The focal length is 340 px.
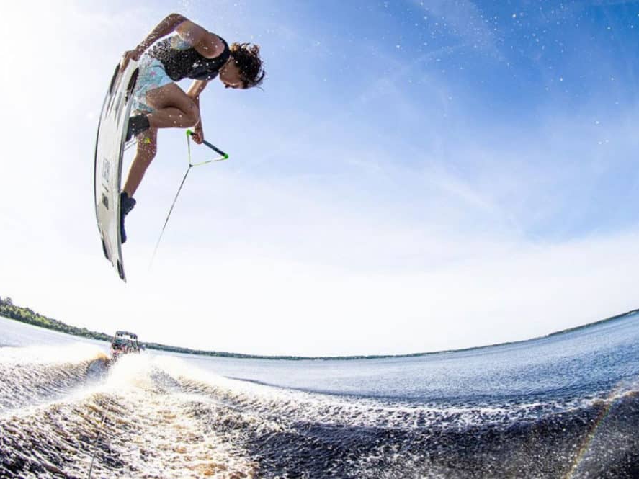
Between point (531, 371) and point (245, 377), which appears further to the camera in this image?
point (245, 377)

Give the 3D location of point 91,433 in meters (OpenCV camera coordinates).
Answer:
(-2.10, 1.79, 3.11)

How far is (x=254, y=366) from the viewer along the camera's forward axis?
4821 centimetres

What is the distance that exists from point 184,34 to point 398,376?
14.9m

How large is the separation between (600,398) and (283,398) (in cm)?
469

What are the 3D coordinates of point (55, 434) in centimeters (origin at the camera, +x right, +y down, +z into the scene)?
(-215, 159, 274)

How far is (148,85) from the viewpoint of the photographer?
12.7ft

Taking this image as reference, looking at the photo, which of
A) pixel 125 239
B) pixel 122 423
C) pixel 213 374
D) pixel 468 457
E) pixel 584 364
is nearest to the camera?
pixel 468 457

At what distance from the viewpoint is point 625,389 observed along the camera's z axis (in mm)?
4007

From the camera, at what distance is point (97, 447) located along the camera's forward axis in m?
2.75

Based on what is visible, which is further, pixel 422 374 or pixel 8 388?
pixel 422 374

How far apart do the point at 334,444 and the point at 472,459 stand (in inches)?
47.6

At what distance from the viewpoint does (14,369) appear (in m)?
6.71

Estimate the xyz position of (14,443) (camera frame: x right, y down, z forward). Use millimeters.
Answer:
(-2101, 1407, 2324)

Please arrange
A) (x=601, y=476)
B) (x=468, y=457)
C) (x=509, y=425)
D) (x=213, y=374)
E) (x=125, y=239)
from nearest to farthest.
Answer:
(x=601, y=476) → (x=468, y=457) → (x=509, y=425) → (x=125, y=239) → (x=213, y=374)

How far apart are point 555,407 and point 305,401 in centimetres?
365

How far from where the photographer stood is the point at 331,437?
11.1 feet

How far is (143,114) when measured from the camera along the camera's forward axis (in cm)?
396

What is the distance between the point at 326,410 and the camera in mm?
4822

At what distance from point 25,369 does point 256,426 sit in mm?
6275

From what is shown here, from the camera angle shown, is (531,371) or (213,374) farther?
(213,374)

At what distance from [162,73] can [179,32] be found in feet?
1.61

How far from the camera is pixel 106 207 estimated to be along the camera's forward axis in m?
4.47
